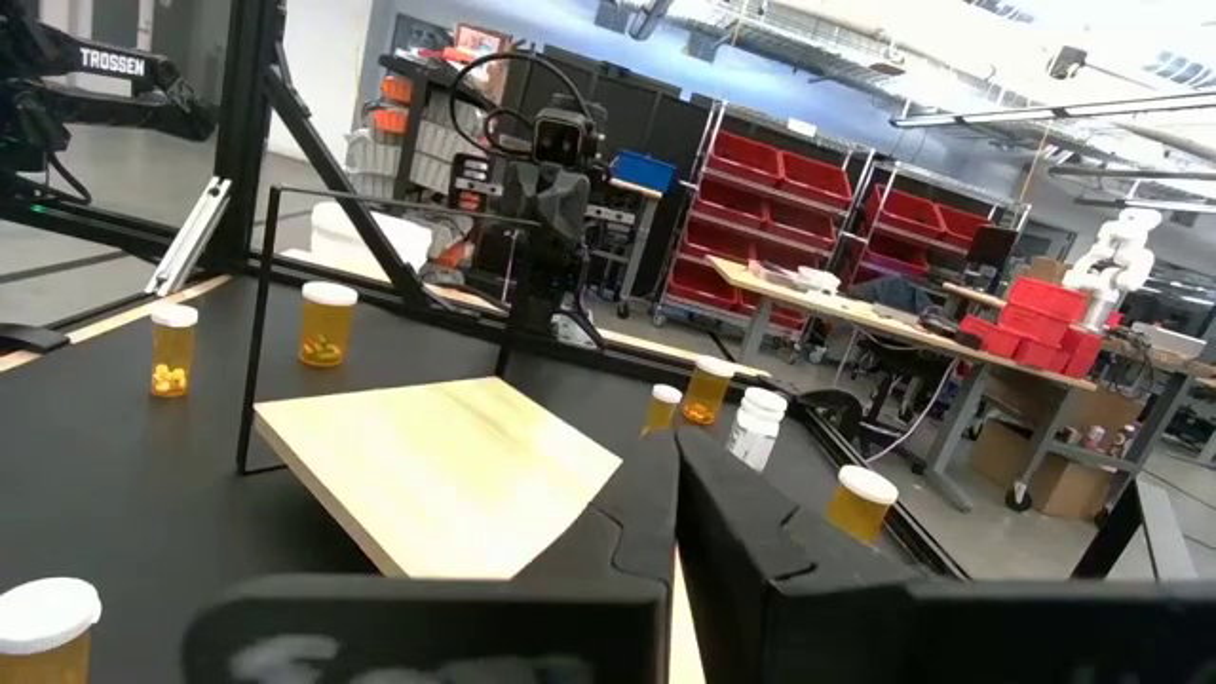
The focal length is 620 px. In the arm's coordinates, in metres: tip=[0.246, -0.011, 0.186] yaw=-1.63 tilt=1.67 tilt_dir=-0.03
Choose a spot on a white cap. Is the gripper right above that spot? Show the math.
White cap: pixel (859, 477)
Where the gripper would land: below the picture
Gap right in the picture ≈ 0.231 m
Gap up in the picture ≈ 0.347 m
Picture right, in the arm's axes = (cos(yaw), sin(yaw)) = (cos(-1.63), sin(-1.63)) = (-0.059, -0.998)
Picture up, in the arm's axes = (-sin(yaw), cos(yaw)) = (0.998, -0.059)
Move = gap right × picture right + gap up × picture up = 0.231 × (-0.059, -0.998) + 0.347 × (0.998, -0.059) = (0.333, -0.251) m
New position = tip + move = (0.246, -0.011) + (0.333, -0.251) = (0.579, -0.262) m
Distance to move = √(0.333² + (-0.251)²) = 0.417 m
Lined up (within 0.02 m)? 0.417 ≥ 0.02, so no
